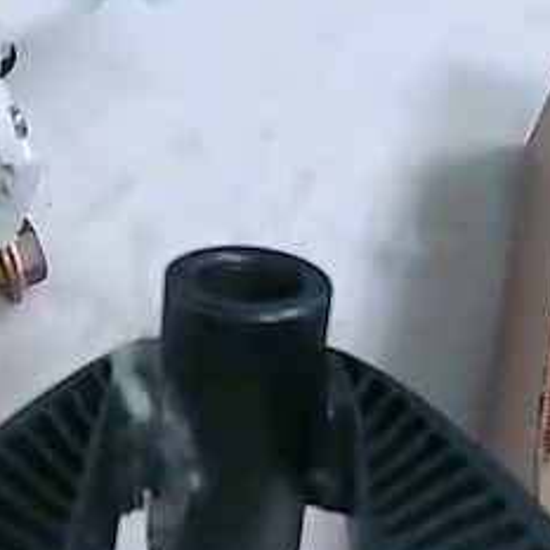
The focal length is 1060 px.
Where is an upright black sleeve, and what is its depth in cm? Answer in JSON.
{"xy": [241, 418], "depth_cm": 11.9}
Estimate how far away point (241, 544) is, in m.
0.125
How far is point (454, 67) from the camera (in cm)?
30.8
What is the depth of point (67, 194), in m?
0.262
